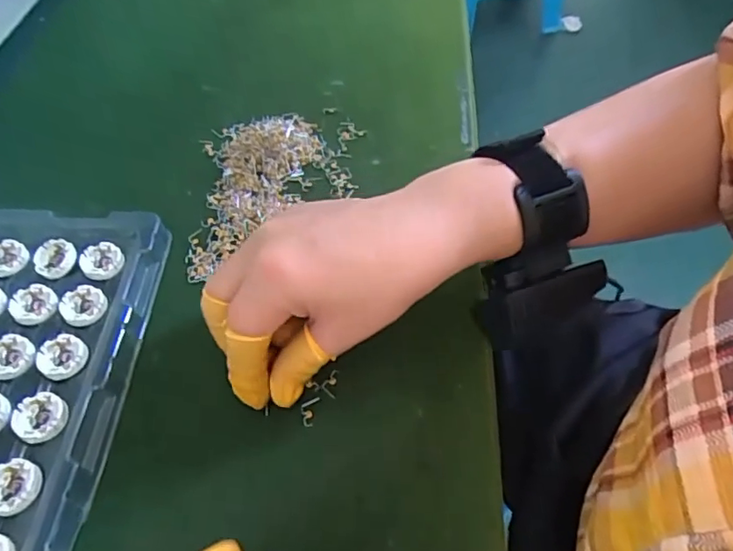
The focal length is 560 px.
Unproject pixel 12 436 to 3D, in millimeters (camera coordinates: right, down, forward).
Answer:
(-163, 74, 260)

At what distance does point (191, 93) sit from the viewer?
0.455 meters

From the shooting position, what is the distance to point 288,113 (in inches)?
16.64

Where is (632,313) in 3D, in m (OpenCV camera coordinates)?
(0.222, 0.032, 0.469)

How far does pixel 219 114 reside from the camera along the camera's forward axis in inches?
17.26

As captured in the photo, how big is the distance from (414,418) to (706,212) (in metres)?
0.186

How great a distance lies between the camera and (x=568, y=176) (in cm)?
25.3

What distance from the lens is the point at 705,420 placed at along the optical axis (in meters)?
0.181

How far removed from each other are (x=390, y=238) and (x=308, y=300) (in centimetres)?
4.3

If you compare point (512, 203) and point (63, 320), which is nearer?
point (512, 203)

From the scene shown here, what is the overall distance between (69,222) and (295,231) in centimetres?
18.1

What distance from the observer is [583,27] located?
2.042 m

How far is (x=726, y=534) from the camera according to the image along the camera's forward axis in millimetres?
163

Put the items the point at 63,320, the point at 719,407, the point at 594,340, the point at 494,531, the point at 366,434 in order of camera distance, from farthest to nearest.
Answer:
1. the point at 594,340
2. the point at 63,320
3. the point at 366,434
4. the point at 494,531
5. the point at 719,407

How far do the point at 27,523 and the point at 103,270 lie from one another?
0.134m

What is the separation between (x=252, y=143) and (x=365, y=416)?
0.205 meters

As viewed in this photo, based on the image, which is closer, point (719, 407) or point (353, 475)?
point (719, 407)

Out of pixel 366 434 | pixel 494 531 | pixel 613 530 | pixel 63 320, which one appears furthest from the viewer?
pixel 63 320

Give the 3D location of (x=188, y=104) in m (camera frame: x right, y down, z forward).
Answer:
(-0.144, -0.139, 0.458)

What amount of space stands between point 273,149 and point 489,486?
9.65 inches

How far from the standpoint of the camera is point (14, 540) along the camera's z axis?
23.6 centimetres

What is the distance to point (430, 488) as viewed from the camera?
25.4cm

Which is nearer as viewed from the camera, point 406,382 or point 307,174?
point 406,382
